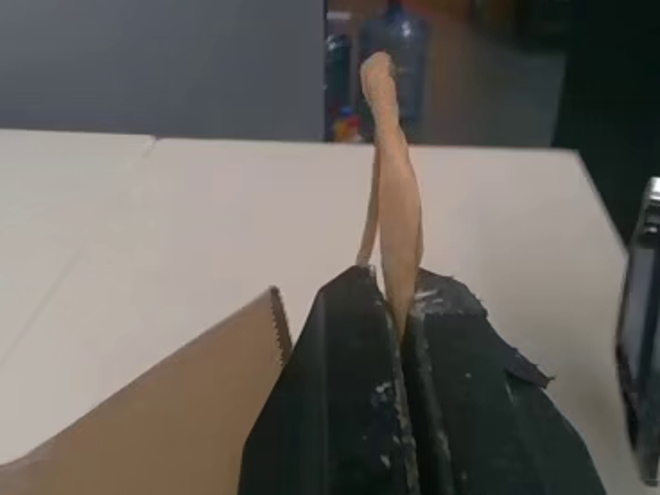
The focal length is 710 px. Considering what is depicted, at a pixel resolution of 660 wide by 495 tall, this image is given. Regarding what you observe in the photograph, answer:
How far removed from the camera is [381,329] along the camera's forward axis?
0.244 feet

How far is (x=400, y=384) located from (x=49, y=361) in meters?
0.387

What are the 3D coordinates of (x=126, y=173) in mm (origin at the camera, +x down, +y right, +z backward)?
(-65, -177, -615)

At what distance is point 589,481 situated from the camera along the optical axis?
0.061m

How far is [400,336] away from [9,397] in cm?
36.8

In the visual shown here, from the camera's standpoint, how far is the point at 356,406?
6.4cm

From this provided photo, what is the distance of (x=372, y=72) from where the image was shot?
108mm

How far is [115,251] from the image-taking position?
507 millimetres

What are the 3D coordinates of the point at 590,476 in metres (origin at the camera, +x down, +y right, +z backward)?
(0.020, 0.022, -0.062)

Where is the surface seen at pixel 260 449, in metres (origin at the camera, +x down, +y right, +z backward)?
(0.018, -0.006, -0.063)

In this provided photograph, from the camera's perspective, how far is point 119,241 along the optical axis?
0.519m

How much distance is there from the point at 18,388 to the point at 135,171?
0.269 metres

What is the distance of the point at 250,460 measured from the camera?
2.48 inches

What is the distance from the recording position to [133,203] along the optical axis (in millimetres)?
568

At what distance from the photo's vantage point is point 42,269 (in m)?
0.487
